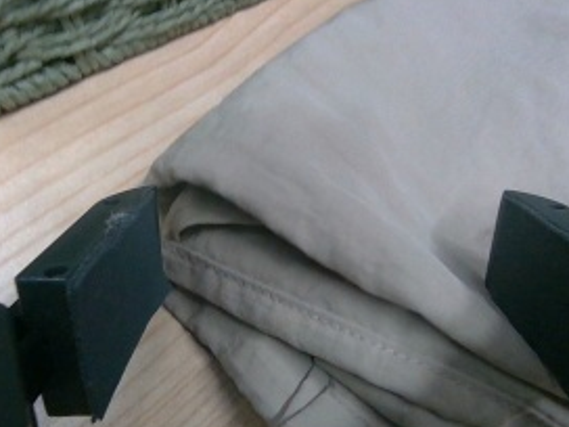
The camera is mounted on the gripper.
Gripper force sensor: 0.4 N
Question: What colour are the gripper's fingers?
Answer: The gripper's fingers are black.

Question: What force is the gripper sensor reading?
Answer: The gripper force sensor reads 0.4 N.

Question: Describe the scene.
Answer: A folded piece of greyish fabric lies on a pale surface, between the two fingers of a gripper. A chunky green woven or knitted item is partly visible in the top left corner.

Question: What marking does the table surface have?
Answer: Light wood grain

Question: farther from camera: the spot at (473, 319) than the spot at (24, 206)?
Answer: No

